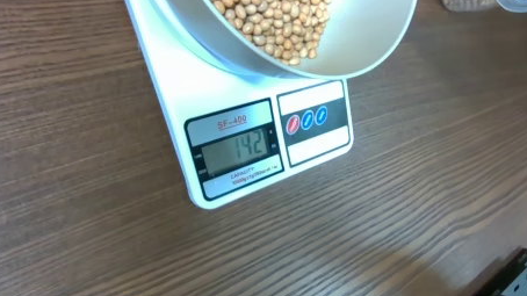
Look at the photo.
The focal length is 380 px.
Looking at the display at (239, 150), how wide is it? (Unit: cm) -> around 2.1 cm
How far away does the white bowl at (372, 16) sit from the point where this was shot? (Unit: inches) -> around 9.5 in
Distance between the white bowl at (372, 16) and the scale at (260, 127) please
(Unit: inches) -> around 4.0 in
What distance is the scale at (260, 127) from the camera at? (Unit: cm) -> around 26.7 cm
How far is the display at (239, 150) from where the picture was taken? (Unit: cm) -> around 26.0 cm
